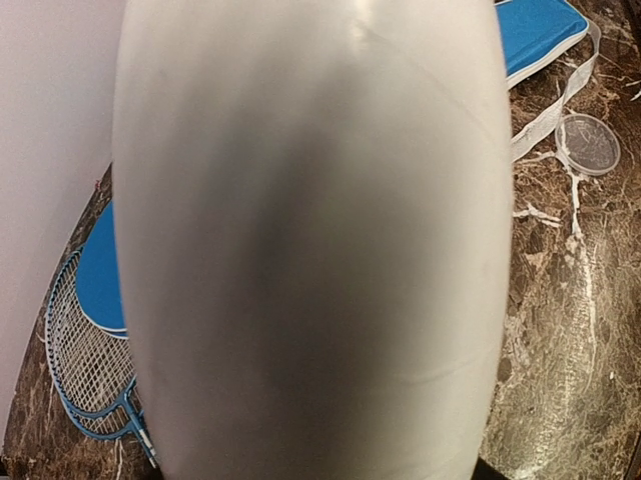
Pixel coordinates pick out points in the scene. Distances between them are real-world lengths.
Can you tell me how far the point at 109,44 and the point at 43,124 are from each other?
174 millimetres

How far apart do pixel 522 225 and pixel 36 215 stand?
24.53 inches

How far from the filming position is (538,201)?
0.232 metres

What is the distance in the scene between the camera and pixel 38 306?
44.4 centimetres

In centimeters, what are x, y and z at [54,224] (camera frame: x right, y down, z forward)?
(-41.6, -2.7, 44.9)

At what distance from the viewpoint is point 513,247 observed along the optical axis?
22.8 centimetres

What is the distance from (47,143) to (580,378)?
682 millimetres

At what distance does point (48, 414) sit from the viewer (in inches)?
13.09

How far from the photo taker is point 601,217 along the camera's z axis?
20.6cm

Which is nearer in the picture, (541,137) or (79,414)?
(541,137)

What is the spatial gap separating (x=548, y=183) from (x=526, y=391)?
0.539ft

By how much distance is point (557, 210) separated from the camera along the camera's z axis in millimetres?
223

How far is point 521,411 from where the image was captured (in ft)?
0.597

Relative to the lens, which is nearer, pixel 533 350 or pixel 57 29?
pixel 533 350

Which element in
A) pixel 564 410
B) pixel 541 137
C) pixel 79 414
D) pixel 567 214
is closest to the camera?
pixel 564 410

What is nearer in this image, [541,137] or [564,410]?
[564,410]

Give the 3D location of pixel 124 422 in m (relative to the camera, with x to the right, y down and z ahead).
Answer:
(-0.190, 0.185, 0.280)

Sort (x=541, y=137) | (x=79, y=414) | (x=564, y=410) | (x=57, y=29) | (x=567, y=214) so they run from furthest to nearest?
1. (x=57, y=29)
2. (x=79, y=414)
3. (x=541, y=137)
4. (x=567, y=214)
5. (x=564, y=410)

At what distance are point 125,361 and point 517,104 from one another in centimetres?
47.0

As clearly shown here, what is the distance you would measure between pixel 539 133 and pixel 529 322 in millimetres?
163

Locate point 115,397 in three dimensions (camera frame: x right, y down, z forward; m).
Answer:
(-0.206, 0.164, 0.295)

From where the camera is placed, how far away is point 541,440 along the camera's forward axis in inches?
6.60

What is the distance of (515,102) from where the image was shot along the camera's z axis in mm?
272
